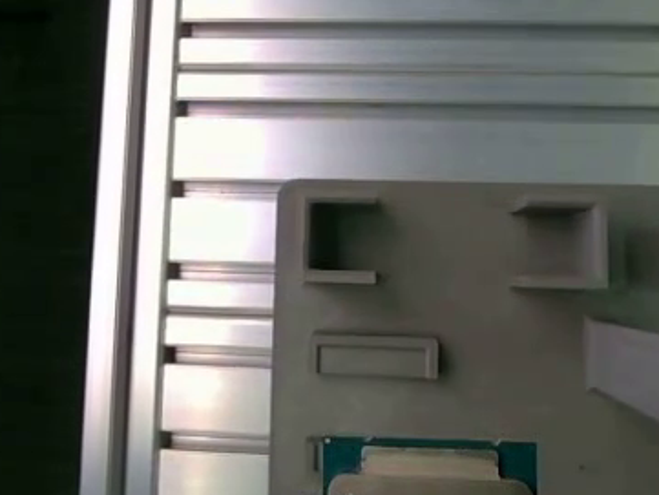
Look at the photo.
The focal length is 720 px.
d(the grey holder near (470,294), point (544,335)) ... 37 millimeters
the grey holder near (470,294) distance from lens ... 330 millimeters
nearer item, point (219,220) vs point (17,408) ... point (219,220)
